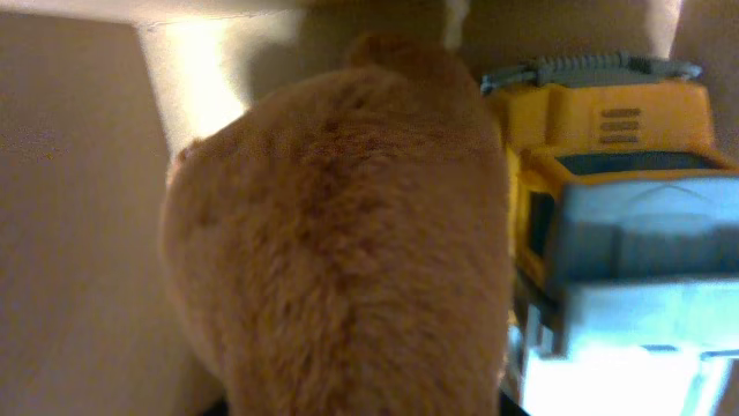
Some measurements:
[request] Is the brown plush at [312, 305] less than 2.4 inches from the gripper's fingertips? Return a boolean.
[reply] true
